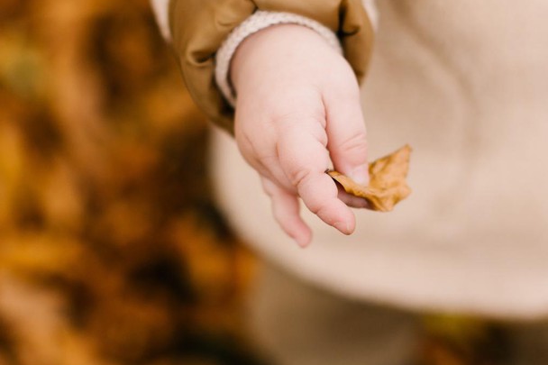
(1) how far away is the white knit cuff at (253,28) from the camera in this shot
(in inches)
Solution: 17.2 inches
